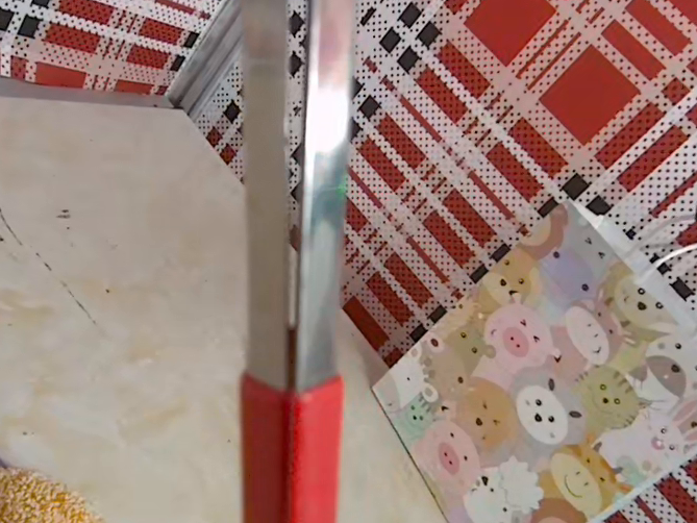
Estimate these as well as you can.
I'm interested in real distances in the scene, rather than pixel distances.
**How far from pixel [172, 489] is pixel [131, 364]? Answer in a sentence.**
I'd say 9.9 cm.

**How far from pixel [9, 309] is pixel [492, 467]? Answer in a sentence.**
I'd say 43.8 cm.

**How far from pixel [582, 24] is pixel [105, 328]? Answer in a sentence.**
I'd say 54.9 cm.

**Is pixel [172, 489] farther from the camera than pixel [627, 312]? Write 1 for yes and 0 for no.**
0

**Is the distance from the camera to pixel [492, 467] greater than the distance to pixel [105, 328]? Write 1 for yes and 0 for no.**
1

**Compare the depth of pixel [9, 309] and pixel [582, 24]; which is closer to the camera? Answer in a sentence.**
That's pixel [9, 309].

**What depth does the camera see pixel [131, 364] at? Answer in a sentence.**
Its depth is about 52.1 cm.

